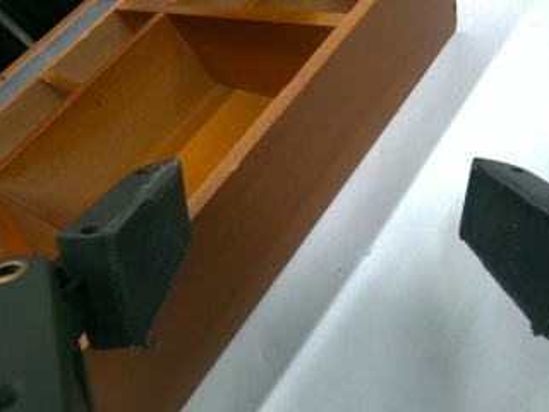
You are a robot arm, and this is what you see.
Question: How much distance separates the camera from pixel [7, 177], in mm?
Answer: 186 mm

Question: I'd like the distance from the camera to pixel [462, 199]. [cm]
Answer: 12.6 cm

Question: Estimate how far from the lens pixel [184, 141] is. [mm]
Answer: 216 mm

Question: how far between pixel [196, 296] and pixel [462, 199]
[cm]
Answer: 9.5 cm

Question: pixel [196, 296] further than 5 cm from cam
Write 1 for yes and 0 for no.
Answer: 1

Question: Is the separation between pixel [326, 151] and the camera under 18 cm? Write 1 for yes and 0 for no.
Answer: 1

